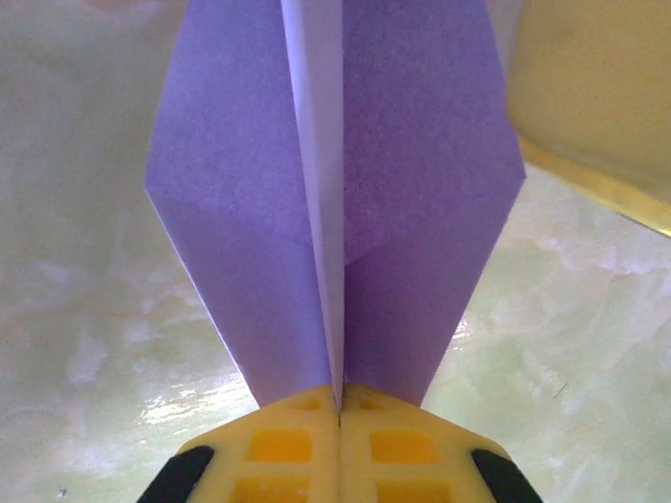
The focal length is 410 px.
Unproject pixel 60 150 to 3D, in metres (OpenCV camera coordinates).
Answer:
(-0.065, -0.024, 0.096)

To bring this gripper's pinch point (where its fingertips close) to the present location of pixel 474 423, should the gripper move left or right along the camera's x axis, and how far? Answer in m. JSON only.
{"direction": "right", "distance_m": 0.046}

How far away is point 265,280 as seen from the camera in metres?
0.08

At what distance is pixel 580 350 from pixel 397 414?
102mm

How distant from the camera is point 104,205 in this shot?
0.10 metres

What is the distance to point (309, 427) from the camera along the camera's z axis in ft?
0.23

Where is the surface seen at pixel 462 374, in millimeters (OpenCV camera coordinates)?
(42, 40, 134)

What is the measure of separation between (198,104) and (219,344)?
65 millimetres

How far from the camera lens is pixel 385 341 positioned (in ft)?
0.27

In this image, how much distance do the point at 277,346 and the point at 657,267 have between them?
0.460 feet

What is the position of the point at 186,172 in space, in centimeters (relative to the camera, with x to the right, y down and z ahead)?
(-2.8, -1.5, 7.6)

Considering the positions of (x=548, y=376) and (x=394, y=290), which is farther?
(x=548, y=376)

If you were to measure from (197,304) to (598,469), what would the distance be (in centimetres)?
16.2

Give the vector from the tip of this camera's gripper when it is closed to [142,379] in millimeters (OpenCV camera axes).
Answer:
(-53, 5, 15)

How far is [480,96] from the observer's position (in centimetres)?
7.7

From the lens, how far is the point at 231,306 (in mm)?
83

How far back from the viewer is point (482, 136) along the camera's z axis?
7.6 centimetres

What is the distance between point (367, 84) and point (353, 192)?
0.02 meters

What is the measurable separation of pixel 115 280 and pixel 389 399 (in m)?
0.07

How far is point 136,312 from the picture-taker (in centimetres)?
10.7

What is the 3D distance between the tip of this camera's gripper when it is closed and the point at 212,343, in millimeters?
40

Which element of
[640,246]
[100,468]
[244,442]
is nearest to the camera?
[244,442]

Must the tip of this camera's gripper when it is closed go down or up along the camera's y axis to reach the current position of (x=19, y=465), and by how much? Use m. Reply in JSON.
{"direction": "down", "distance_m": 0.027}

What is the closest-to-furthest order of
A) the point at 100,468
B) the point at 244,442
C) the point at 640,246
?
the point at 244,442 < the point at 100,468 < the point at 640,246

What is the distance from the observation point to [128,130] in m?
0.10

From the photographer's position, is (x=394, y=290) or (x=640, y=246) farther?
(x=640, y=246)
